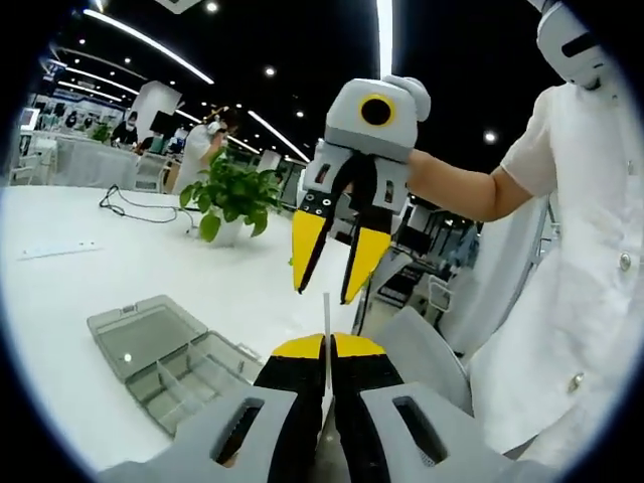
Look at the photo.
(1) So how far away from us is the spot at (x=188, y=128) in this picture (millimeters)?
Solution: 4131 mm.
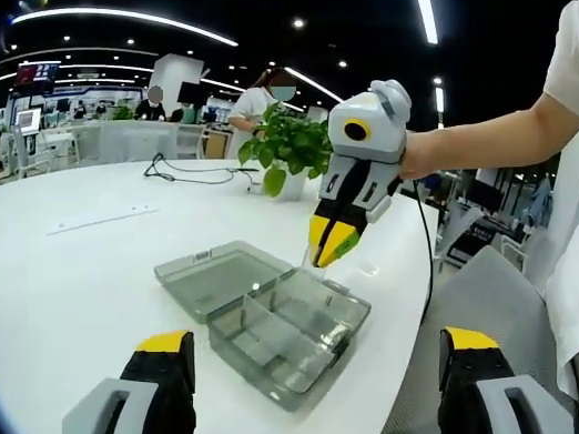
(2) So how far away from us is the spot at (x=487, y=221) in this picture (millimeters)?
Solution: 2034 mm.
